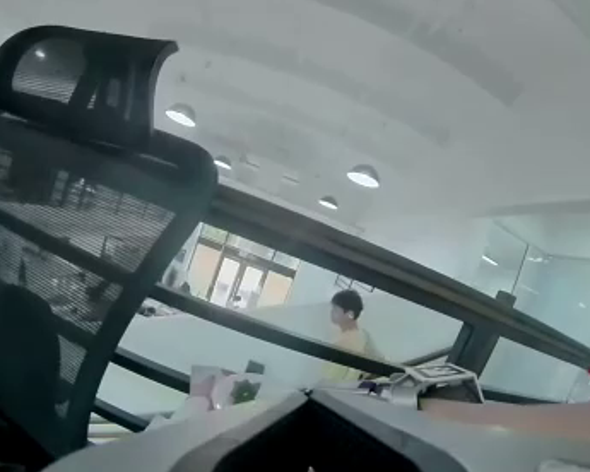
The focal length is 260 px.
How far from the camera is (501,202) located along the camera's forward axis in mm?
2688

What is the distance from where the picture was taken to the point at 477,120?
3195 millimetres

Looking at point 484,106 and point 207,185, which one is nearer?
point 207,185

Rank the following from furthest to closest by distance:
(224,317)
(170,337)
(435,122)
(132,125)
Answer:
1. (435,122)
2. (170,337)
3. (224,317)
4. (132,125)

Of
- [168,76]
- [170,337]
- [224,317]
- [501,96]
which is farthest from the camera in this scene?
[168,76]

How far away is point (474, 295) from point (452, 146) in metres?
4.37

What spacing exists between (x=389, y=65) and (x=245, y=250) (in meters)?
5.37

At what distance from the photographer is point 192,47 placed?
12.479ft

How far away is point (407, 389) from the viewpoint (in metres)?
0.23

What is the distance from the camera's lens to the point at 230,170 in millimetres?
6527

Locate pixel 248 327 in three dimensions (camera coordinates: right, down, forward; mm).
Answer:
(-95, 184, 497)

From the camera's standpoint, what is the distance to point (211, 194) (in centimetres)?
33.7

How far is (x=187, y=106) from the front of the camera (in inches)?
149.70

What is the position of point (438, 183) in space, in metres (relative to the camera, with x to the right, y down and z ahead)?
(2.447, -0.947, 4.124)

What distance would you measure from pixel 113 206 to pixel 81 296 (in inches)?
4.95

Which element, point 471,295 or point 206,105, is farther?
point 206,105

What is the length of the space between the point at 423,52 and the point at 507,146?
62.50 inches

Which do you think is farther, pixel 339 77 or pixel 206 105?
pixel 206 105

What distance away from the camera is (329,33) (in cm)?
302.3

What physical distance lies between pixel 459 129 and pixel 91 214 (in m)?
4.56

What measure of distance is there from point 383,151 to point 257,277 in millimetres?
4437

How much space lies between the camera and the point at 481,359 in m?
0.54

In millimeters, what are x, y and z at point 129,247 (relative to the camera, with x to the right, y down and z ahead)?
(-212, 10, 300)
